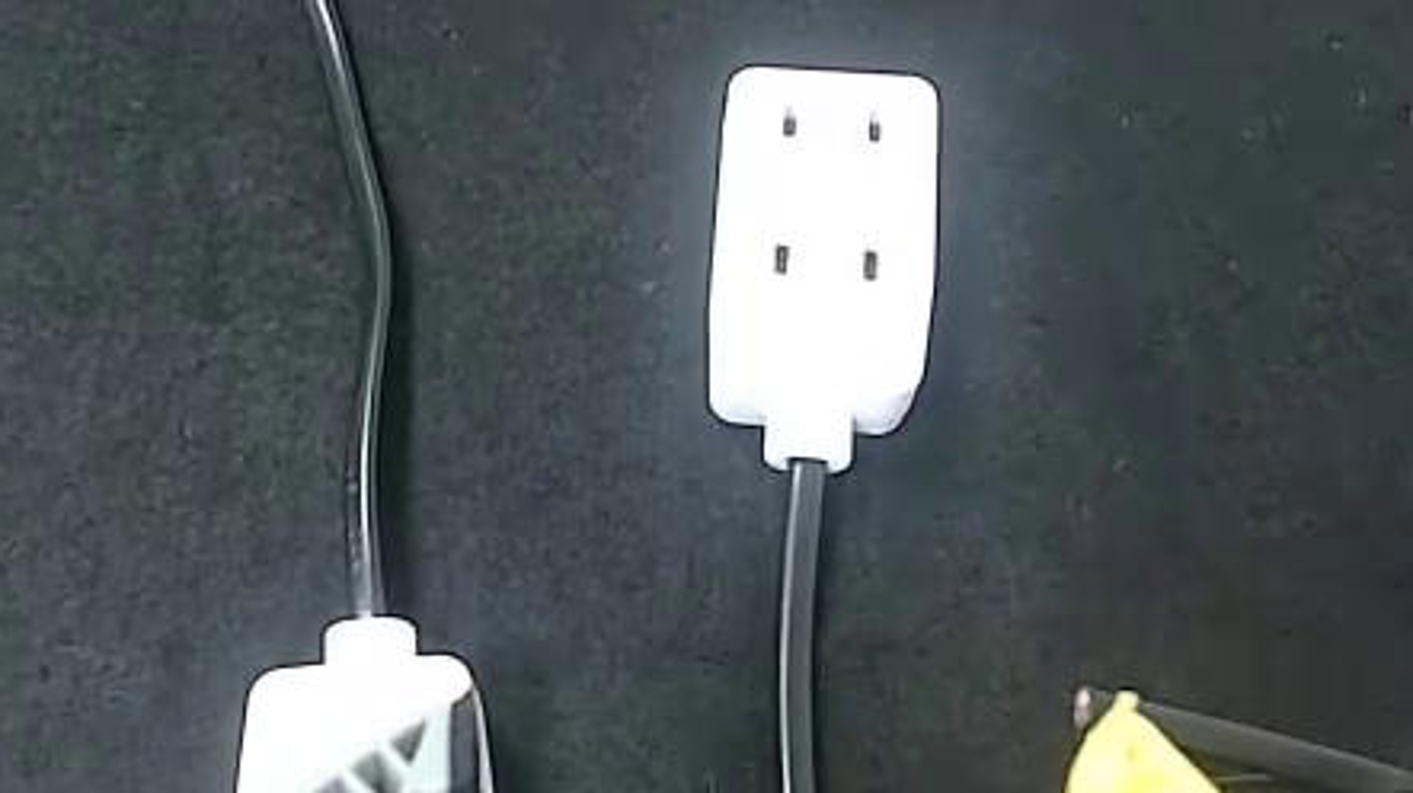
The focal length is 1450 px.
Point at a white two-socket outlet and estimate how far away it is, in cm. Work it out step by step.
Pixel: (826, 151)
Opposite edges: (814, 454), (834, 71)
Span in the image = √((834 − 814)² + (454 − 71)²) = 384 px
Actual span ≈ 5.3 cm
Depth = focal length × actual span ÷ span in the image = 1450 × 5.3 ÷ 384 = 20.0 cm
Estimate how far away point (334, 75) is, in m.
0.224
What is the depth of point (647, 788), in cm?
18.6
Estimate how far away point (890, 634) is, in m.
0.192
